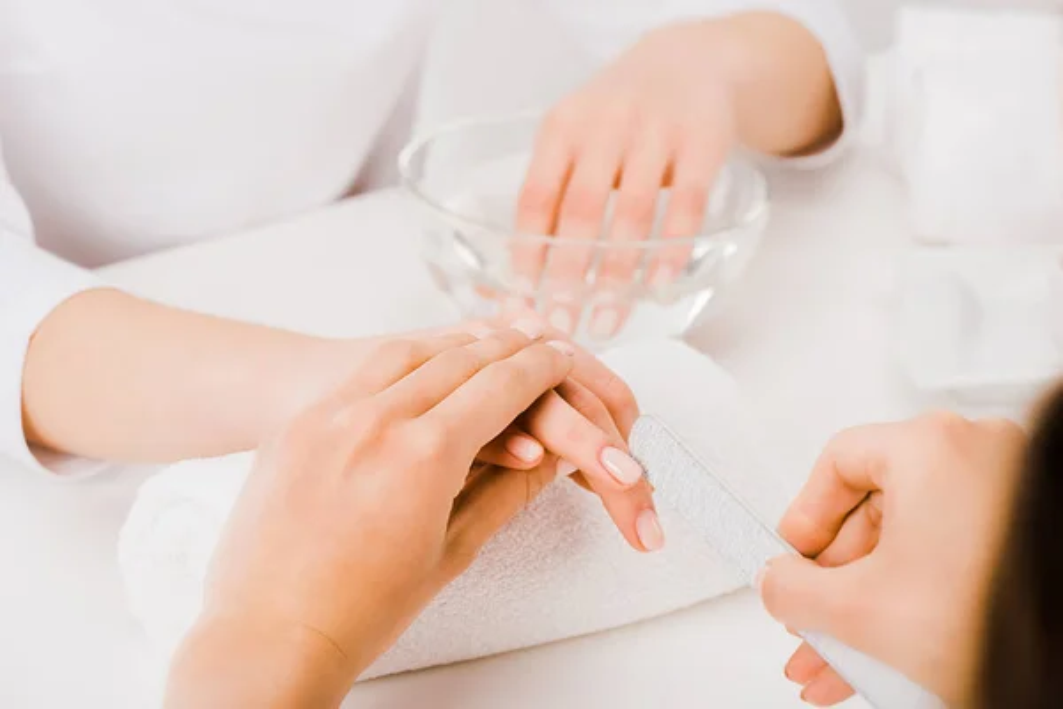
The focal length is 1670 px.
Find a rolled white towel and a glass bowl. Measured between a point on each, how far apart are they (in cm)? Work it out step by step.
Rolled white towel: at (518, 564), depth ≈ 70.7 cm
Glass bowl: at (569, 268), depth ≈ 82.7 cm
Gap across the image ≈ 13.4 cm
Depth gap = 82.7 − 70.7 = 12.0 cm
Total distance = √(gap across the image² + depth gap²) = √(13.4² + 12.0²) = 18.0 cm
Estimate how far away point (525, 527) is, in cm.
71.3
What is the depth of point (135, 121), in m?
0.99
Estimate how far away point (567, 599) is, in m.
0.70
